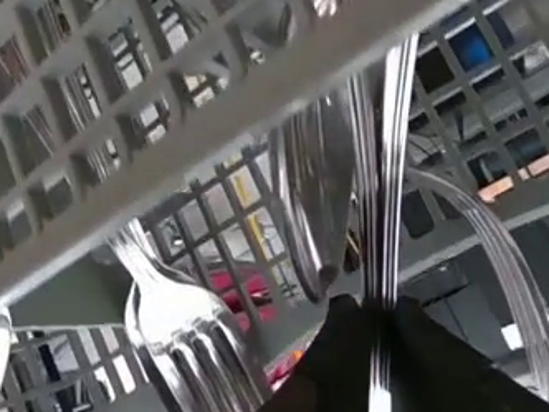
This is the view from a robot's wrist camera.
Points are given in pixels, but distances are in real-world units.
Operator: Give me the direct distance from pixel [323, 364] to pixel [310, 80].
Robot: 39 millimeters
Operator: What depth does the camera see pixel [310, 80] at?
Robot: 68 millimeters
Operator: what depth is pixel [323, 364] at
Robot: 73 millimeters
